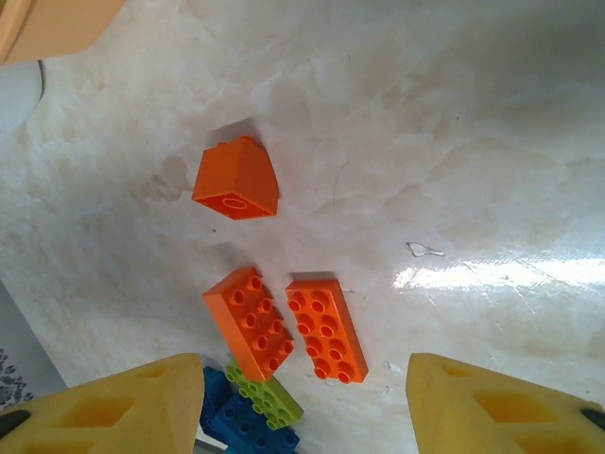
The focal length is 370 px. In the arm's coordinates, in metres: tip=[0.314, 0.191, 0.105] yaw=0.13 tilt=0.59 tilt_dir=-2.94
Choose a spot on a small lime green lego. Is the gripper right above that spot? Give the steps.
Small lime green lego: pixel (271, 399)
Where the gripper would land: (421, 226)
Offset right in the image ≈ -0.082 m
Offset up in the image ≈ -0.160 m
Image right, in the arm's axes = (cos(yaw), sin(yaw)) = (cos(0.13), sin(0.13)) = (0.992, 0.130)
Image up, in the arm's axes = (-sin(yaw), cos(yaw)) = (-0.130, 0.992)
Move = offset right × image right + offset up × image up = -0.082 × (0.992, 0.130) + (-0.160) × (-0.130, 0.992) = (-0.061, -0.169) m
New position = tip + move = (0.314, 0.191) + (-0.061, -0.169) = (0.253, 0.022) m
Distance to move = √((-0.061)² + (-0.169)²) = 0.180 m
Lined up (within 0.02 m)? 0.180 ≥ 0.02, so no
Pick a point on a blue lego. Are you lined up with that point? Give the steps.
Blue lego: pixel (244, 429)
Where the gripper would land: (421, 226)
Offset right in the image ≈ -0.100 m
Offset up in the image ≈ -0.194 m
Image right, in the arm's axes = (cos(yaw), sin(yaw)) = (cos(0.13), sin(0.13)) = (0.992, 0.130)
Image up, in the arm's axes = (-sin(yaw), cos(yaw)) = (-0.130, 0.992)
Move = offset right × image right + offset up × image up = -0.100 × (0.992, 0.130) + (-0.194) × (-0.130, 0.992) = (-0.074, -0.205) m
New position = tip + move = (0.314, 0.191) + (-0.074, -0.205) = (0.240, -0.014) m
Distance to move = √((-0.074)² + (-0.205)²) = 0.218 m
Lined up (within 0.02 m)? 0.218 ≥ 0.02, so no
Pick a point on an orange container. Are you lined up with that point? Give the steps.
Orange container: pixel (39, 28)
Where the gripper would land: (421, 226)
Offset right in the image ≈ -0.167 m
Offset up in the image ≈ 0.077 m
Image right, in the arm's axes = (cos(yaw), sin(yaw)) = (cos(0.13), sin(0.13)) = (0.992, 0.130)
Image up, in the arm's axes = (-sin(yaw), cos(yaw)) = (-0.130, 0.992)
Move = offset right × image right + offset up × image up = -0.167 × (0.992, 0.130) + 0.077 × (-0.130, 0.992) = (-0.176, 0.055) m
New position = tip + move = (0.314, 0.191) + (-0.176, 0.055) = (0.138, 0.246) m
Distance to move = √((-0.176)² + 0.055²) = 0.184 m
Lined up (within 0.02 m)? 0.184 ≥ 0.02, so no
